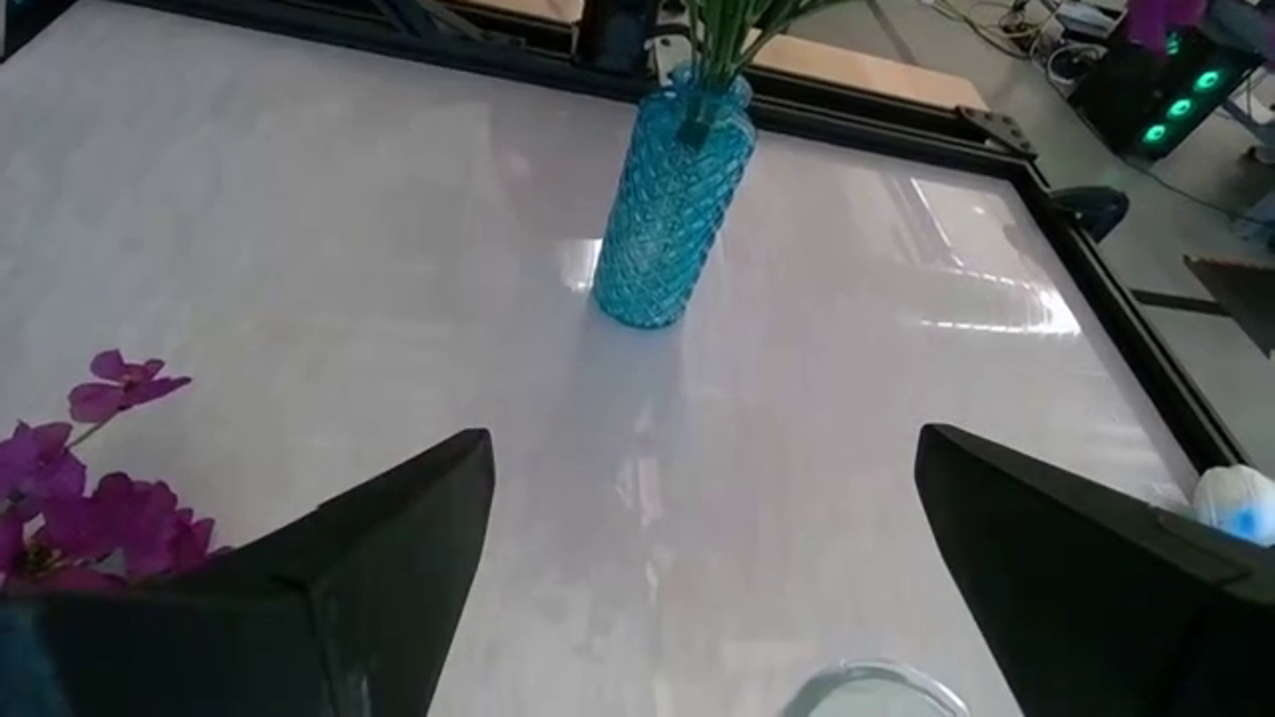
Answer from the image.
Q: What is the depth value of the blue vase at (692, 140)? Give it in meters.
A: 0.284 m
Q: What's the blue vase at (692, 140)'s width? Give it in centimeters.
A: 5.2 cm
